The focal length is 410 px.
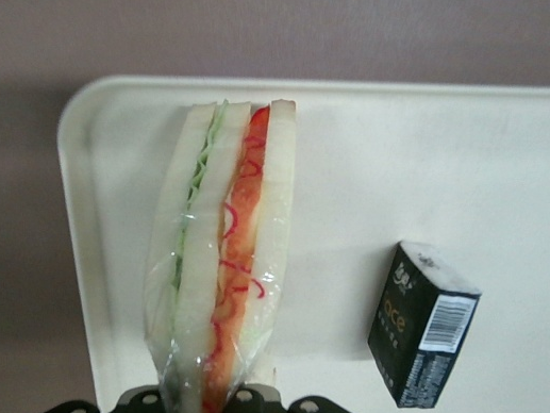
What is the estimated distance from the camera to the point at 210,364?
115 mm

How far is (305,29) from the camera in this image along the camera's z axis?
206 mm

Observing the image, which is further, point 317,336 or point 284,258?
point 317,336

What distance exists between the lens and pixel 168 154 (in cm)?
21.7

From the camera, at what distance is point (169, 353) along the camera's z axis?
121mm

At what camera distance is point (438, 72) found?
8.66 inches

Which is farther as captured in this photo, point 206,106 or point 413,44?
point 413,44

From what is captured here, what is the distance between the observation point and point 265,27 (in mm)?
204

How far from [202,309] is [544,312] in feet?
0.840

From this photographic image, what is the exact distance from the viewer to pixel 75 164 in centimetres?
20.9

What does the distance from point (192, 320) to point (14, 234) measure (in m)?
0.159

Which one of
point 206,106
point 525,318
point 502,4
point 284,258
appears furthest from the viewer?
point 525,318

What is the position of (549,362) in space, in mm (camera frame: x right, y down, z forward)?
(193, 110, 293)

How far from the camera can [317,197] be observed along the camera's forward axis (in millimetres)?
234

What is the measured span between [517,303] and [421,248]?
8.9 centimetres

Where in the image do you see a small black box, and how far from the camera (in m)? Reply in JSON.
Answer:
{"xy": [423, 324], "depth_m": 0.203}

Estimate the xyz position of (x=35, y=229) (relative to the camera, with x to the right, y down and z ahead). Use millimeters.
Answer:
(-134, 13, 225)

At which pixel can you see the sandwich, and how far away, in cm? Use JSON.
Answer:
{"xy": [225, 279], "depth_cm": 12.8}

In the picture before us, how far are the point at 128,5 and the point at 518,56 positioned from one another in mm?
202
